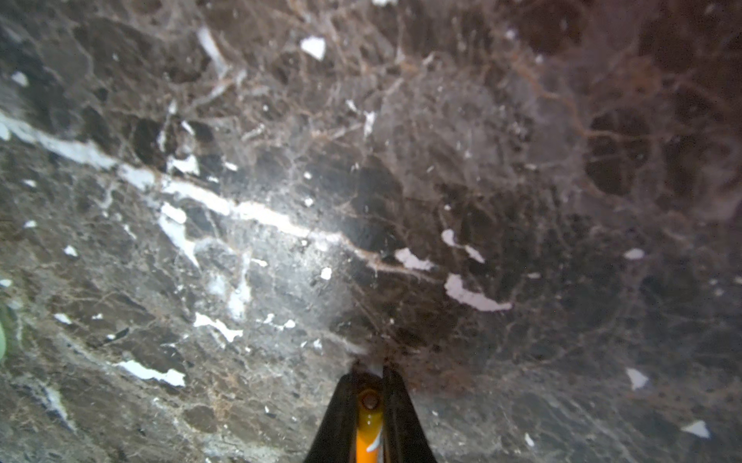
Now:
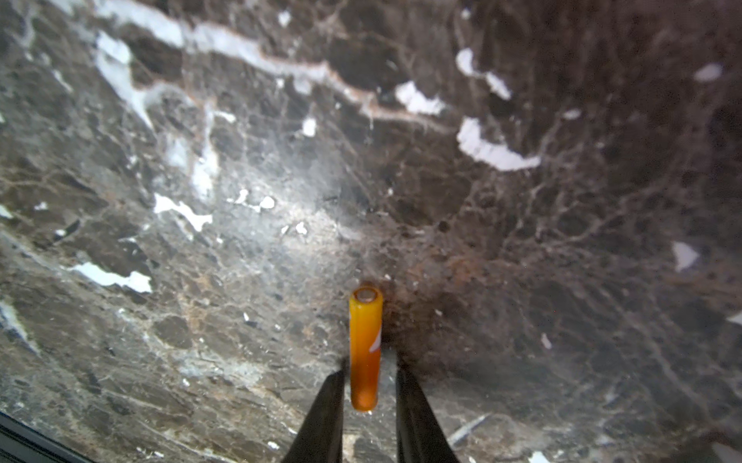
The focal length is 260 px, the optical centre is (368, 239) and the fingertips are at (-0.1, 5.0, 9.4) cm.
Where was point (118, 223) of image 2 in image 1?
[162, 332]
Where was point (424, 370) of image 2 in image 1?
[423, 459]
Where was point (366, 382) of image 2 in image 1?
out of view
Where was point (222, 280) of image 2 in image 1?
[248, 379]
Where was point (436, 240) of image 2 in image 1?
[430, 358]
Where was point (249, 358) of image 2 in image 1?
[267, 443]
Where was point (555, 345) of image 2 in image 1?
[537, 443]
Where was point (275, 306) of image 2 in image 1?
[292, 402]
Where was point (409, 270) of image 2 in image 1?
[408, 379]
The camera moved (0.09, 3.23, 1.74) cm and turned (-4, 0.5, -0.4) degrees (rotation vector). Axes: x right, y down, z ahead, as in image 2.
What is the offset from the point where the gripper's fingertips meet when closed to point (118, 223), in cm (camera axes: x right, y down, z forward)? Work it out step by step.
Same point in image 1: (162, 332)
Lens distortion: small
Without the rotation = (162, 332) rotated by (4, -0.5, 0.4) degrees = (162, 311)
Disparity in y = 311 − 223 = 88 px
Pixels from centre = 311 − 239 = 72 px
Depth = (focal length × move down − pixels from centre × move ahead) ÷ disparity = (260 × 3.23 − 72 × 1.74) ÷ 88 = (839.8 − 125.28) ÷ 88 = 714.52 ÷ 88 = 8.1 cm
Right of the camera = (x − centre x) × depth ÷ focal length = (118 − 368) × 8.1 ÷ 260 = -7.8 cm
Down from the camera = (y − centre y) × depth ÷ focal length = (223 − 239) × 8.1 ÷ 260 = -0.5 cm
Offset = (right, down, depth) − fingertips = (-7.8, -0.5, 8.1) − (-0.1, 5.0, 9.4) = (-7.7, -5.5, -1.3) cm
Between the fingers? no
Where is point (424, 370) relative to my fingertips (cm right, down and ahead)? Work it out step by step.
Same point in image 1: (423, 459)
Lens distortion: small, but non-square pixels can throw off triangulation
Estimated depth ≈ 9.4 cm
Right of the camera ≈ 2.0 cm
Down from the camera ≈ 4.4 cm
Offset = (right, down, depth) − fingertips = (2.0, 4.4, 9.4) − (-0.1, 5.0, 9.4) = (2.1, -0.6, 0.0) cm
Between the fingers? maybe
